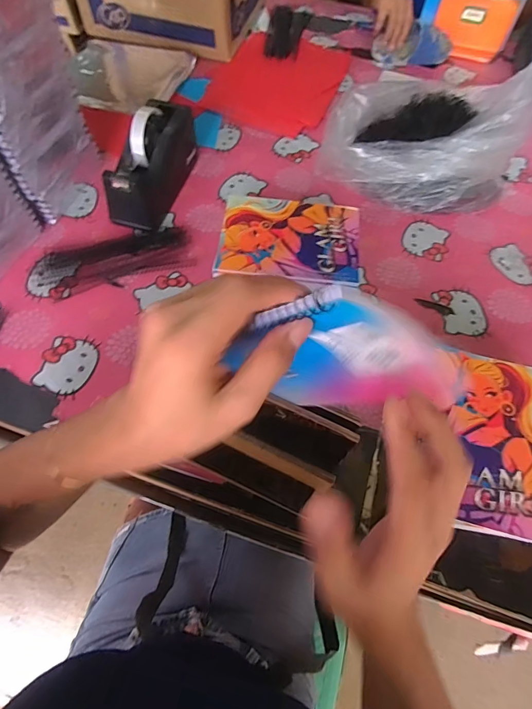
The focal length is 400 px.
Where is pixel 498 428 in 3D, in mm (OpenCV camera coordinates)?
(259, 82, 442)

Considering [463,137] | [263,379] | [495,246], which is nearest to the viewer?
[263,379]

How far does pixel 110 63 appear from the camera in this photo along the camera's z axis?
1013mm

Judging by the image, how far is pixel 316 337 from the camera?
0.26m

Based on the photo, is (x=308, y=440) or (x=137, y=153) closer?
(x=308, y=440)

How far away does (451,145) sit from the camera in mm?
584

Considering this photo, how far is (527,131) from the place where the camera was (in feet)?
1.98

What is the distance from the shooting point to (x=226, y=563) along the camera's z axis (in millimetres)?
577

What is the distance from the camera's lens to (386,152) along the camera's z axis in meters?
0.61

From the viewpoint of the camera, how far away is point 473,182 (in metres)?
0.63

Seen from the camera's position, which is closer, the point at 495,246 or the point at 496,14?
the point at 495,246

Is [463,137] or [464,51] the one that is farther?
[464,51]

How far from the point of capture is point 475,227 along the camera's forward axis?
669 millimetres

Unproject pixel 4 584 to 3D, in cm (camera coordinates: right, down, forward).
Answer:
(-77.4, 68.1, 117.3)

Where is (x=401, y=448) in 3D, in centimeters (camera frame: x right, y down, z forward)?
(7.1, 5.0, 20.9)

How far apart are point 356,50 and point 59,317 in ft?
2.96

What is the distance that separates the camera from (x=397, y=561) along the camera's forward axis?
0.700 ft

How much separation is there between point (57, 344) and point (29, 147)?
0.903 feet

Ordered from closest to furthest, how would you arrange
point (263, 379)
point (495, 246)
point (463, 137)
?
point (263, 379) < point (463, 137) < point (495, 246)

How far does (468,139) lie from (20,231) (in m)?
0.67

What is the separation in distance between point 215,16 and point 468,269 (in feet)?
2.36

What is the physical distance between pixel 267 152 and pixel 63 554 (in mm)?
1259
